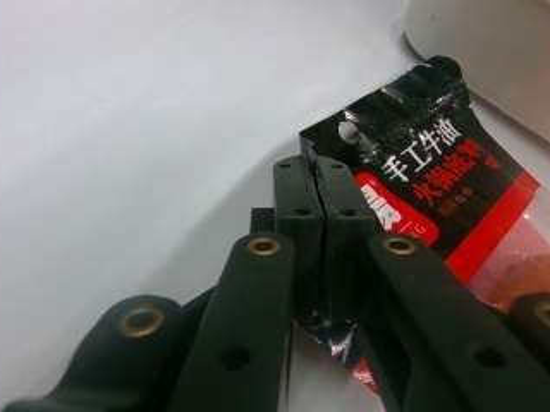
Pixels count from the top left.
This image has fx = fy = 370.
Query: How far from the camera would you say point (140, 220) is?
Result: 11.0 centimeters
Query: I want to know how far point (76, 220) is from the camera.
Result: 10.7 centimeters
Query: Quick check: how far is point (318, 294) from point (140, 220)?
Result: 5.9 centimeters
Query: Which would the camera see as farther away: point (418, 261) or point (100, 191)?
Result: Point (100, 191)
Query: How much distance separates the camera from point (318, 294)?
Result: 8.3 centimeters
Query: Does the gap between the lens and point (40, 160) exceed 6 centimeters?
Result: Yes
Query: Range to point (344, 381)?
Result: 9.9 centimeters
